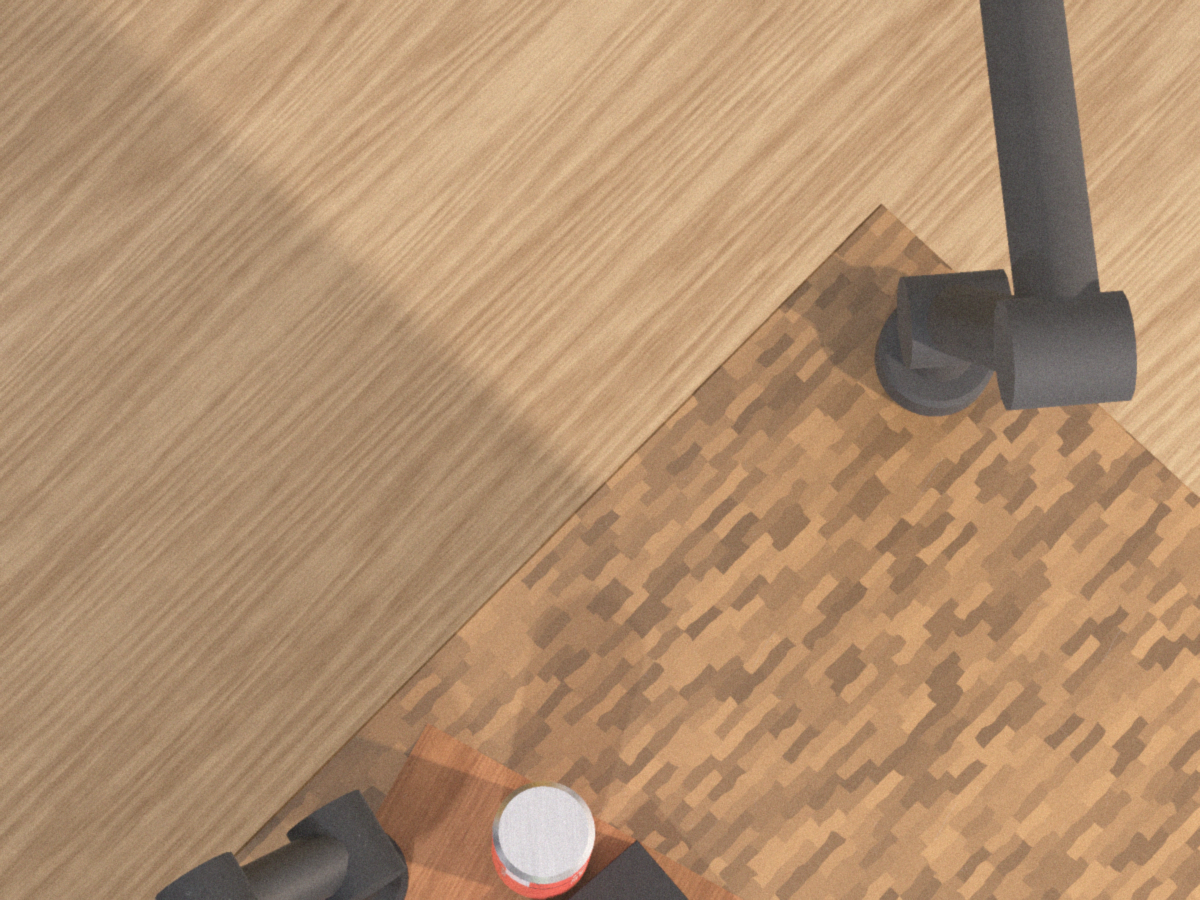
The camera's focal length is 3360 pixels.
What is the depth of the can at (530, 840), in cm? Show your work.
True size ≈ 6.5 cm
Endpoints: (492, 840), (593, 840)
Size in the image = 593 - 492 = 101 px
Distance = focal length * true size / size in the image = 3360 * 6.5 / 101 = 216.2 cm
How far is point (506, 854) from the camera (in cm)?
214.7
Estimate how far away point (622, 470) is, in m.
2.329
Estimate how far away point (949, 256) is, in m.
3.224
